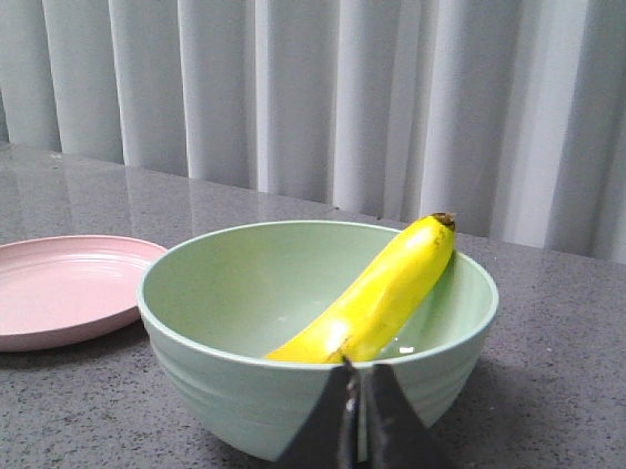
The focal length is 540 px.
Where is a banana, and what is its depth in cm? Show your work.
Position in the image: (359, 324)
Endpoints: (354, 281), (398, 329)
Size in pixels = √((398 − 354)² + (329 − 281)²) = 65 px
Real size ≈ 4.1 cm
Distance from the camera = focal length × real size / size in pixels = 540 × 4.1 / 65 = 34.1 cm
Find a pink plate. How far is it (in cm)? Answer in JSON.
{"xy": [68, 287], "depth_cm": 48.7}
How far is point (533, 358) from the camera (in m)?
0.422
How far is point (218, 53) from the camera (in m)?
0.822
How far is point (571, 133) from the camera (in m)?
0.620
